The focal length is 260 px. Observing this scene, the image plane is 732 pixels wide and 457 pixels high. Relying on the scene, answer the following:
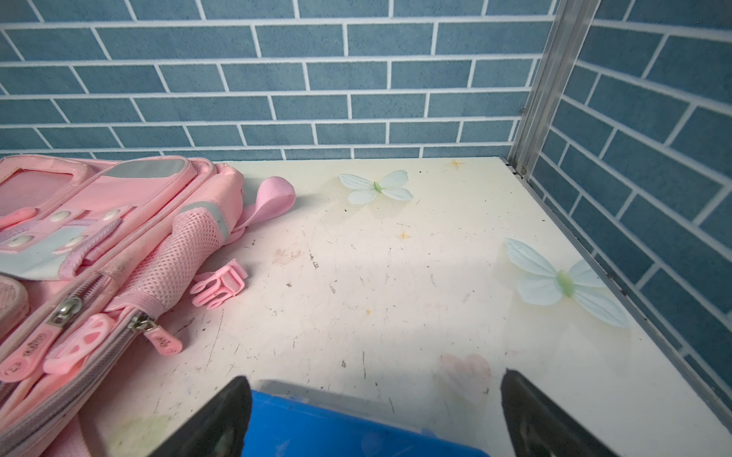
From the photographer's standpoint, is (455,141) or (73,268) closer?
(73,268)

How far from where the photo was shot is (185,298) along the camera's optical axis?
0.234 metres

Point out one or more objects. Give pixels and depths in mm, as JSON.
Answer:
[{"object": "flat blue case", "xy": [336, 431], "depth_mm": 146}]

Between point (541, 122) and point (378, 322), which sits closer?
point (378, 322)

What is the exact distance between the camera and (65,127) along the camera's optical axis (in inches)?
17.12

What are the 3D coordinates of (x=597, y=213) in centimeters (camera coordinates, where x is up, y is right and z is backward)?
(3.2, 29.7, -34.0)

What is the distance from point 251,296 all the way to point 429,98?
0.378m

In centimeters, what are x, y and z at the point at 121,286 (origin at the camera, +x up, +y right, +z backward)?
(-3.3, -19.1, -19.5)

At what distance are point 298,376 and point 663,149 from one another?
404mm

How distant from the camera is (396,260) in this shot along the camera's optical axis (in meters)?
0.267

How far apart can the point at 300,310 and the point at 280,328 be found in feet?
0.069

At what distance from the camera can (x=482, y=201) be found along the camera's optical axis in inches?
13.60

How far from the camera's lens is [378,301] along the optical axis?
0.232 meters

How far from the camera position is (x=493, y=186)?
14.61 inches

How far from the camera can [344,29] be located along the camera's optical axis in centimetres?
36.0

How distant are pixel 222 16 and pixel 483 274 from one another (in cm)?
45.3

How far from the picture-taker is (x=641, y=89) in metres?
0.284

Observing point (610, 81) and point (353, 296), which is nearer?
point (353, 296)
